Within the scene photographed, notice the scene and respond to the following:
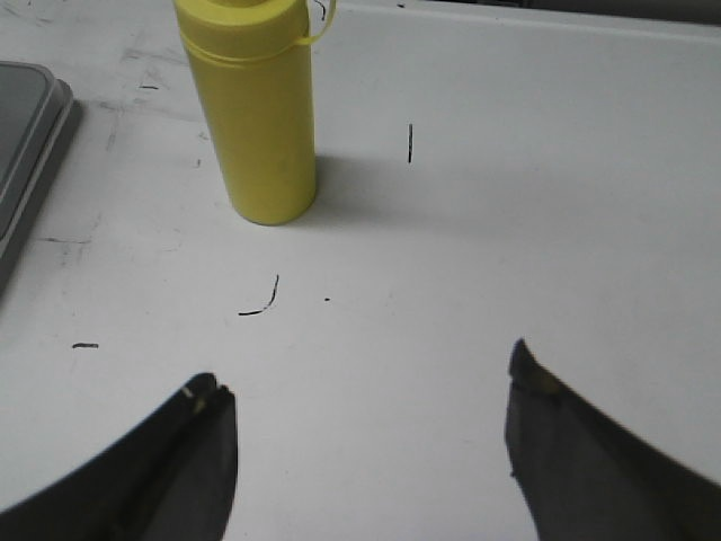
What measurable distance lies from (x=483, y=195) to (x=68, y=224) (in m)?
0.288

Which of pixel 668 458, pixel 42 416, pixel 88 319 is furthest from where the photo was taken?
pixel 88 319

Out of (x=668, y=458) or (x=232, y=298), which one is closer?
(x=668, y=458)

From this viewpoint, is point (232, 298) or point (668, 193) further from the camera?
point (668, 193)

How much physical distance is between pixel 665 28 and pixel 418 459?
435 millimetres

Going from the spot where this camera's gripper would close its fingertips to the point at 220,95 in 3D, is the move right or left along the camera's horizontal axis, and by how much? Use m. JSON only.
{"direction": "left", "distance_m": 0.071}

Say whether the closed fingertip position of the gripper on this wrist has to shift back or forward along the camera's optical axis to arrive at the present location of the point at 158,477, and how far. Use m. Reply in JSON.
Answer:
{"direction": "back", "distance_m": 0.037}

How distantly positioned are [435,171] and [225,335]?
0.626 feet

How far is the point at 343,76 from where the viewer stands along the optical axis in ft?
1.490

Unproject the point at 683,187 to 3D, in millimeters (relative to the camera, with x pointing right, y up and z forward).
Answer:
(240, 51, 412)

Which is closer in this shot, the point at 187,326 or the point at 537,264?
the point at 187,326

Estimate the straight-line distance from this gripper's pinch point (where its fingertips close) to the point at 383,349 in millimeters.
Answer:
229

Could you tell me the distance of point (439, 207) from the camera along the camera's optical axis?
396 mm

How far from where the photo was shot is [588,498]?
79mm

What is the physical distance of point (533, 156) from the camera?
422 millimetres

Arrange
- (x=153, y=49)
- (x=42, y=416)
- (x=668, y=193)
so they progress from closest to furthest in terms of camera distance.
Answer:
(x=42, y=416) < (x=668, y=193) < (x=153, y=49)

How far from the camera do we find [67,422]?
31.5 cm

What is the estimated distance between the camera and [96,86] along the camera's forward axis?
43.6cm

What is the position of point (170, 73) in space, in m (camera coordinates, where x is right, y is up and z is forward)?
(-0.149, 0.146, 0.446)

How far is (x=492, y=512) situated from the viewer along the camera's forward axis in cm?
30.1

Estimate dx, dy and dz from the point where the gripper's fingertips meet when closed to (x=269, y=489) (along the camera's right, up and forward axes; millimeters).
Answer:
(-50, -94, 185)

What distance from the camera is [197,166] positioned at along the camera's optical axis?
404 mm

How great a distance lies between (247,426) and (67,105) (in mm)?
262

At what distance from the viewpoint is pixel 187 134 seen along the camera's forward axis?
417 mm

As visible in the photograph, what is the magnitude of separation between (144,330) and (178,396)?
26.3 cm

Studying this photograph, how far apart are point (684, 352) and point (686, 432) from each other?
0.165 feet

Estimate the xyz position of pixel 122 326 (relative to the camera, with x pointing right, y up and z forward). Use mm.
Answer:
(-144, -42, 343)
